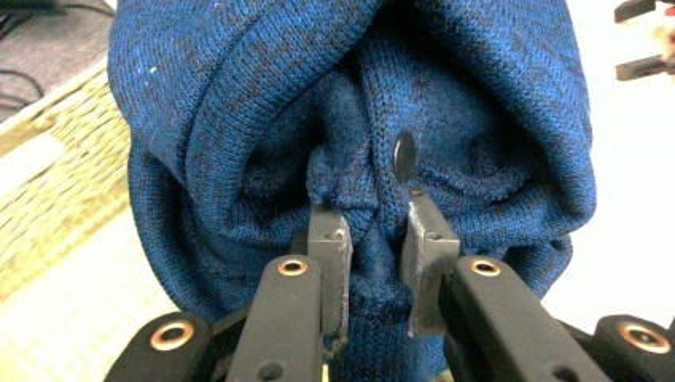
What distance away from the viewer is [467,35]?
7.6cm

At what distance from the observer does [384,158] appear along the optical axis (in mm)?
87

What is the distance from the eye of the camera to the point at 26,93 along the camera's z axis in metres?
0.380

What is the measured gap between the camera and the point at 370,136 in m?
0.089

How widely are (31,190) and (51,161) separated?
0.030 meters

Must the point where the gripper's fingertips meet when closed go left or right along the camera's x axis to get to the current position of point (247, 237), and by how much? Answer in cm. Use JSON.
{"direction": "left", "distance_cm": 3.5}

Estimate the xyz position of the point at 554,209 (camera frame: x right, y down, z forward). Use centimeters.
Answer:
(6.2, 0.5, 9.8)

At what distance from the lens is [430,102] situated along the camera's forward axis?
0.298ft

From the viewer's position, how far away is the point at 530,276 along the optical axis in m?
0.116

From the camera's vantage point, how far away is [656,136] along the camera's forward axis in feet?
1.235

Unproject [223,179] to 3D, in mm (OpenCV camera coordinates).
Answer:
(-28, -3, 86)

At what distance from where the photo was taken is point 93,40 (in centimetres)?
40.8

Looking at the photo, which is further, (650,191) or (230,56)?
(650,191)

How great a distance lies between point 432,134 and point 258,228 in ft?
0.179

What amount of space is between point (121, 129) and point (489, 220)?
0.308m

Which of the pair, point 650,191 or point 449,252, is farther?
point 650,191

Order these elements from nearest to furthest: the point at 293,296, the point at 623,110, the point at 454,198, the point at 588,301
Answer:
1. the point at 293,296
2. the point at 454,198
3. the point at 588,301
4. the point at 623,110

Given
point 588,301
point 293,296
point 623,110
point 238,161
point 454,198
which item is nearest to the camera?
point 293,296

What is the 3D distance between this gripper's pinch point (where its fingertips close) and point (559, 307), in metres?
0.291

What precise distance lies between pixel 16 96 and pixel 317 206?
1.518 feet

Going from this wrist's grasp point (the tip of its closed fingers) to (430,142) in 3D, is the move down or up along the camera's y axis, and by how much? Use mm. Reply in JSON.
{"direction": "up", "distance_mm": 21}

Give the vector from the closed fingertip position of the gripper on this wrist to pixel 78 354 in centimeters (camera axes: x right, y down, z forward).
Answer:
(-21.9, 12.5, 16.4)

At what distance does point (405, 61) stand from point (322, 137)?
2.9 centimetres

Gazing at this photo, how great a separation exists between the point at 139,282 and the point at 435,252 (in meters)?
0.300

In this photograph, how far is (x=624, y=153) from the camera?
14.53 inches

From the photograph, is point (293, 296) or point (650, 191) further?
point (650, 191)

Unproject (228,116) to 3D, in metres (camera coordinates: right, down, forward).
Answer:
(-0.025, -0.017, 0.079)
